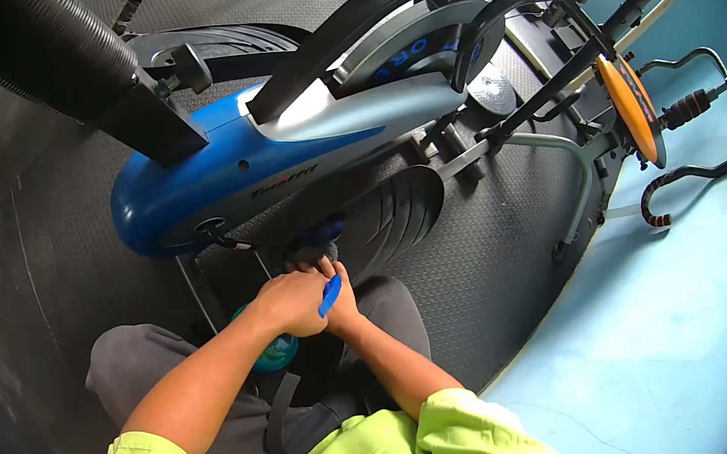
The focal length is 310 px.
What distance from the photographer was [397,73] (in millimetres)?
441

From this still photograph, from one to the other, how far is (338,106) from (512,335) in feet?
2.72

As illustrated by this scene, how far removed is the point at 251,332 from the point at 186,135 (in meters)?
0.22

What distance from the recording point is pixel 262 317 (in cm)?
28.3

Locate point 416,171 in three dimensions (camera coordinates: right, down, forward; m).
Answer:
(0.108, -0.110, 0.601)

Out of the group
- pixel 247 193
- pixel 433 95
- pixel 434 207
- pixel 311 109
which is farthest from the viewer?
pixel 434 207

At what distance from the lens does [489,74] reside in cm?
96.3

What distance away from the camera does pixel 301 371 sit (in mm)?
576

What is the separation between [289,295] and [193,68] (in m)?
0.25

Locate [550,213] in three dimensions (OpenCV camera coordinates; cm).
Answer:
(67.2, -4.0, 94.5)

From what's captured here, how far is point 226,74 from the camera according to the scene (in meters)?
0.32

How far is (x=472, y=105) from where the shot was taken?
0.91m

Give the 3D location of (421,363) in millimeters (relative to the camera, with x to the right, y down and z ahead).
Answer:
(87, 192, 398)

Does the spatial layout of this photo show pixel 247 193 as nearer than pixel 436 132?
Yes

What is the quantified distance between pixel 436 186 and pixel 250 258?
43.6cm

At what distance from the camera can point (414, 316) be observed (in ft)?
1.91

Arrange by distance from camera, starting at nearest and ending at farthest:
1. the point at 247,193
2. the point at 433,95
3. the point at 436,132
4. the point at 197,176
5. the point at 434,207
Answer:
the point at 197,176 < the point at 247,193 < the point at 433,95 < the point at 434,207 < the point at 436,132

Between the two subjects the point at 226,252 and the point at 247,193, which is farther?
the point at 226,252

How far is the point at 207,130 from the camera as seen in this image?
0.32 meters

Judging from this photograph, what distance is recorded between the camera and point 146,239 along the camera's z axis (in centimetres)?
34.3

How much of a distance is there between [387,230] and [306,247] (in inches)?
6.35

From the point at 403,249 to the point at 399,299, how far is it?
0.10 meters

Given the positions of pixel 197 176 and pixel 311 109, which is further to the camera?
pixel 311 109
